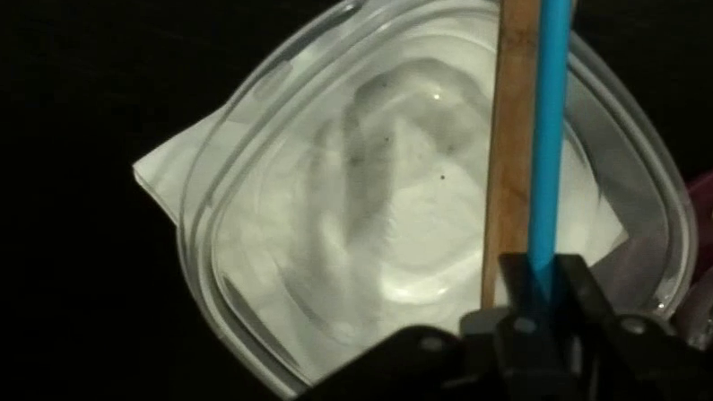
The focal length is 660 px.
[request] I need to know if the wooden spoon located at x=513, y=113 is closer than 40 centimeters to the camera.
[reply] Yep.
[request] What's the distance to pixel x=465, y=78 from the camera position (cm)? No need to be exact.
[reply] About 29 centimeters.
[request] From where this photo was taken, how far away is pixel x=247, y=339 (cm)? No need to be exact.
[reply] About 24 centimeters.
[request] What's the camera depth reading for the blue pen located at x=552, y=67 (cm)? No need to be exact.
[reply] About 14 centimeters.
